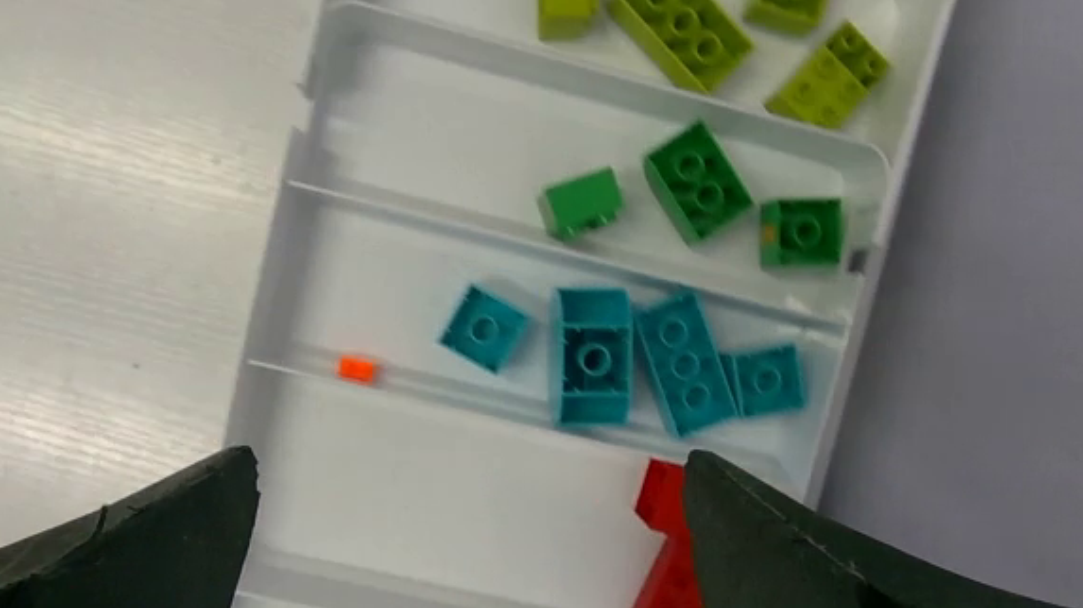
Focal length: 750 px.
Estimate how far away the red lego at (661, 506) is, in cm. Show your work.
Actual span ≈ 3.3 cm
Opposite edges: (661, 461), (661, 531)
Apparent span = 531 − 461 = 70 px
Distance = focal length × actual span / apparent span = 750 × 3.3 / 70 = 35.4 cm
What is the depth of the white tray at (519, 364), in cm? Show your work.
Actual span ≈ 27.1 cm
Opposite edges: (258, 302), (831, 439)
Apparent span = √((831 − 258)² + (439 − 302)²) = 589 px
Distance = focal length × actual span / apparent span = 750 × 27.1 / 589 = 34.5 cm
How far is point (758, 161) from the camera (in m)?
0.36
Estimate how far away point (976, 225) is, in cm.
35.9
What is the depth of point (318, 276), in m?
0.35
